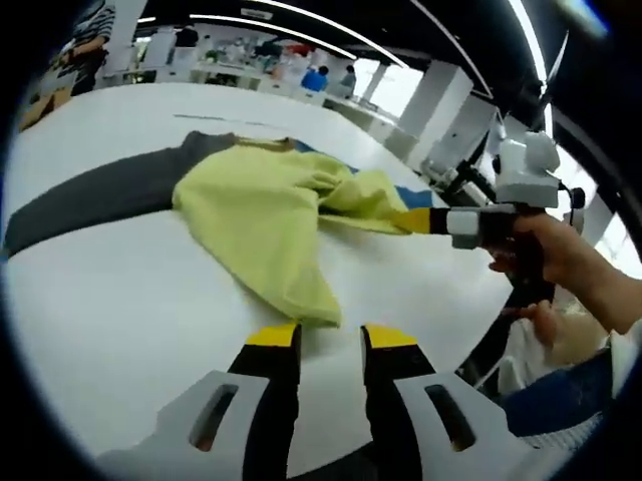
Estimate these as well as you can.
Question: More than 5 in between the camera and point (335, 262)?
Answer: yes

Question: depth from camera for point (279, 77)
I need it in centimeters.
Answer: ~185.4 cm

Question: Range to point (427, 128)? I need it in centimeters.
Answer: ~345.5 cm

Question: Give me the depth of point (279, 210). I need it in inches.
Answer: ~7.3 in

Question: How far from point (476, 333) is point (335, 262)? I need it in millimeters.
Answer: ~221 mm

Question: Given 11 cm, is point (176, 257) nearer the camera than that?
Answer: no

